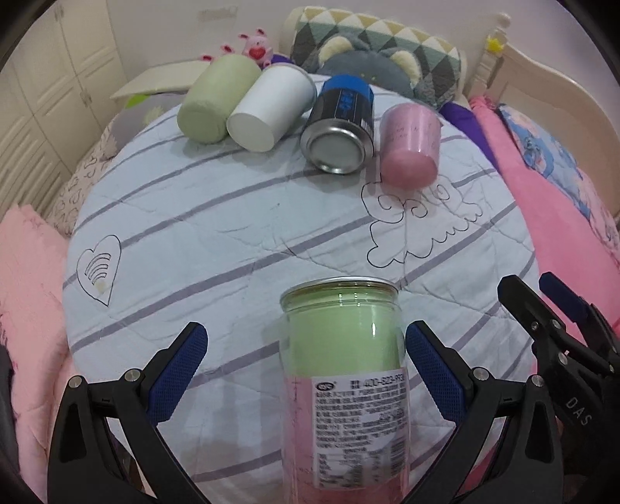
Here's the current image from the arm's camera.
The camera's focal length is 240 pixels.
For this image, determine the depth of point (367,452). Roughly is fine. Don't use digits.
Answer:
Sixty-nine millimetres
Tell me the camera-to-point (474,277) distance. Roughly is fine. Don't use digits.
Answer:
One hundred seventy-one millimetres
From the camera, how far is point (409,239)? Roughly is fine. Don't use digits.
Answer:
One hundred eighty-four millimetres
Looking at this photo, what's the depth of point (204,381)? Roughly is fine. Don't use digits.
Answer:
One hundred twenty-nine millimetres
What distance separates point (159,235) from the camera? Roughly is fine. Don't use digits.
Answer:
One hundred seventy-two millimetres
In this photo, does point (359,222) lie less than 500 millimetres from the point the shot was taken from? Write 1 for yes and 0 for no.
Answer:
1
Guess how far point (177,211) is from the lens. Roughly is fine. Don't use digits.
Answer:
One hundred eighty-four millimetres
